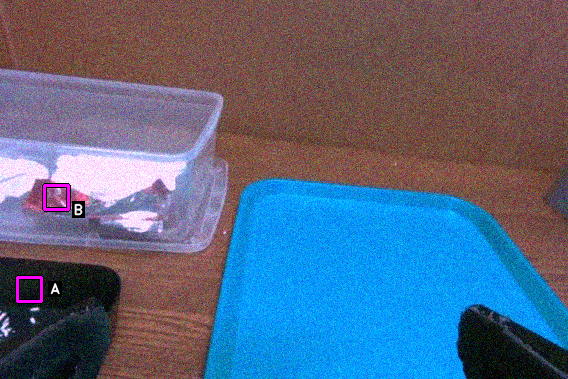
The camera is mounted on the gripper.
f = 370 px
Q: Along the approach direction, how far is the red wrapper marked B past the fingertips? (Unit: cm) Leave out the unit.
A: 21.6
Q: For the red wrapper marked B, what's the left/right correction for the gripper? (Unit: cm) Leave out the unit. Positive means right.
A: -20.4
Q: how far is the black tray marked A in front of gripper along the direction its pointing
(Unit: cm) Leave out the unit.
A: 14.1
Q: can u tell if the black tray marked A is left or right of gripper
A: left
